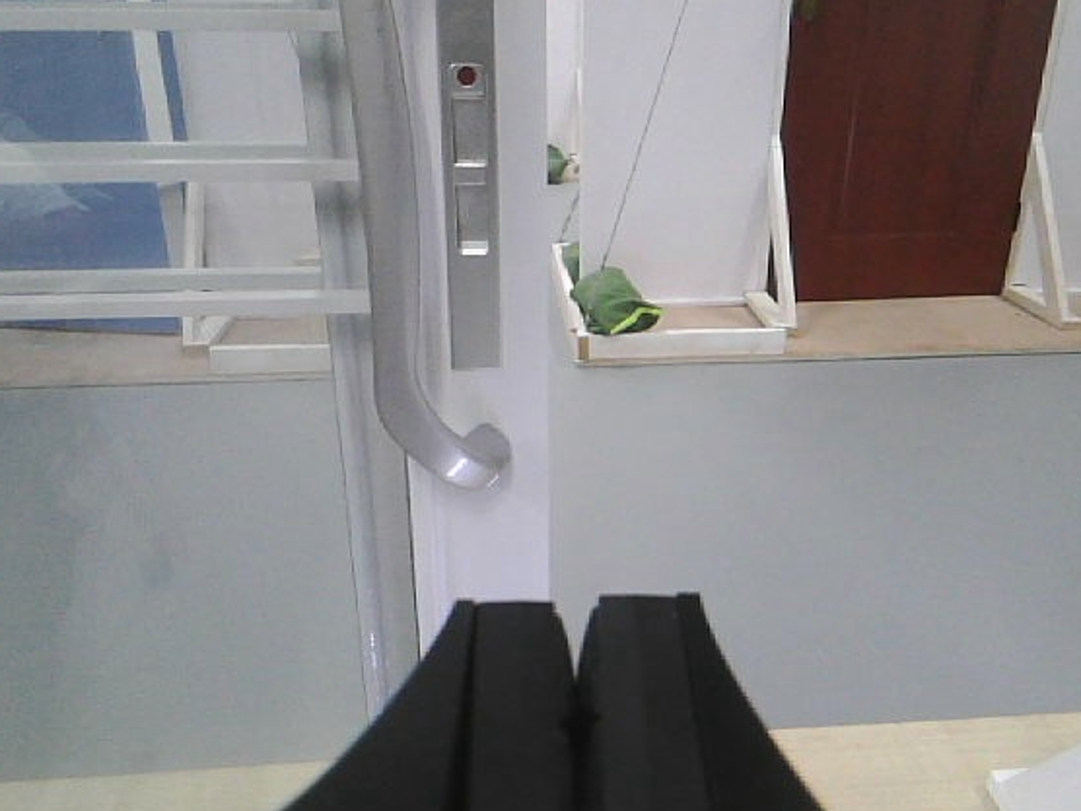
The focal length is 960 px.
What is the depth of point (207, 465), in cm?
55.1
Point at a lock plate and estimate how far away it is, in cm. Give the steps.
Pixel: (473, 181)
Edges: (446, 183), (495, 182)
Size in pixels = √((495 - 446)² + (183 - 182)²) = 49 px
True size ≈ 2.4 cm
Distance from the camera = focal length × true size / size in pixels = 960 × 2.4 / 49 = 47.0 cm
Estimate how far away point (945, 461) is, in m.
2.15
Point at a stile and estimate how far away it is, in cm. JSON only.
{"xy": [520, 444], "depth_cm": 53.0}
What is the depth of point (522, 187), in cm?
47.4
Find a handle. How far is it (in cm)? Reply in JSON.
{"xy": [391, 347], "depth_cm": 44.9}
